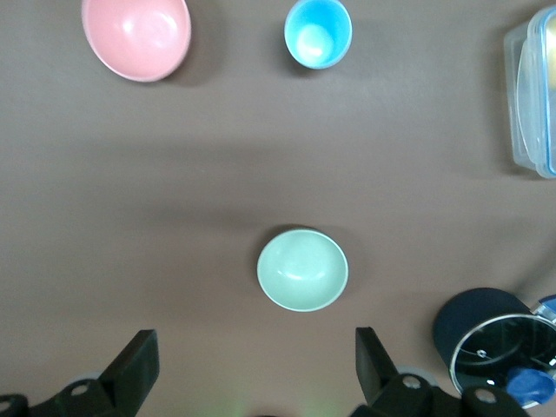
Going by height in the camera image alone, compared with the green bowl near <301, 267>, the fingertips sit lower.
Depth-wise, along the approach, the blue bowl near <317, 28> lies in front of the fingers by 31.0 centimeters.
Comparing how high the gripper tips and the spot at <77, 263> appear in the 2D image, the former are lower.
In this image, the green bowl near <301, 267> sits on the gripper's right.
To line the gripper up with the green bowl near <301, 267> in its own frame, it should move 5.0 centimeters right and 7.9 centimeters down.
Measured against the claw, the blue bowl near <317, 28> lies right.
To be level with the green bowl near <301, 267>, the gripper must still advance 38.1 centimeters.
